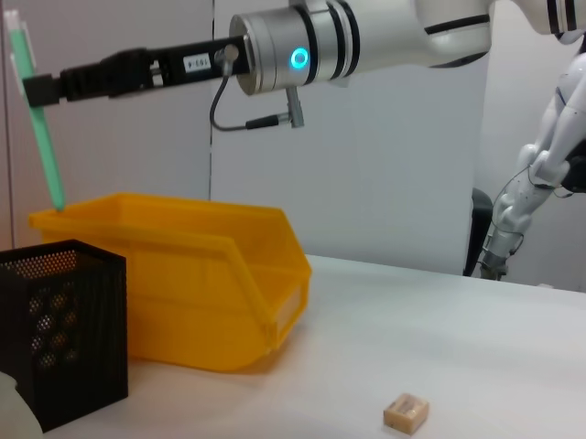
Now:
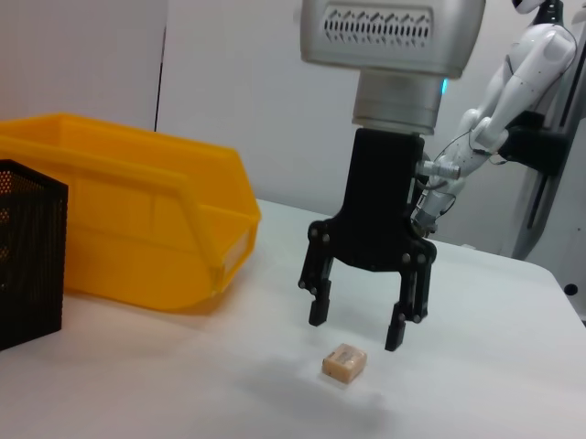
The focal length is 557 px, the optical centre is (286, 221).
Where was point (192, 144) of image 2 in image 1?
[240, 209]
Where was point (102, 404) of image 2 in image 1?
out of view
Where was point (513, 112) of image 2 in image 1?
[571, 143]
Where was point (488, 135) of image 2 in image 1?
[548, 169]
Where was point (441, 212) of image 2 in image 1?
[511, 252]
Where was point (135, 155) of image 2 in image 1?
[189, 225]
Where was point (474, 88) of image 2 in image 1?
[528, 123]
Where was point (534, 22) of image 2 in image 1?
[579, 51]
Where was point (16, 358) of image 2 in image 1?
[87, 426]
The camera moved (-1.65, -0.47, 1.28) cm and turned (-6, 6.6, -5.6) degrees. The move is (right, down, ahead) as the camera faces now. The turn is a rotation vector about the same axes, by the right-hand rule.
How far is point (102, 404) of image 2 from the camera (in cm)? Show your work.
Match in image 1: out of view, so can't triangulate
Depth ≈ 33.8 cm
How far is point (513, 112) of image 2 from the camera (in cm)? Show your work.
Match in image 1: (571, 143)
Lens distortion: small
Corrected for the turn = (571, 143) rotated by (6, -6.6, 5.6) degrees = (507, 112)
Parallax in x = 507 − 513 = -6 px, too small to triangulate
Depth ≈ 175.6 cm
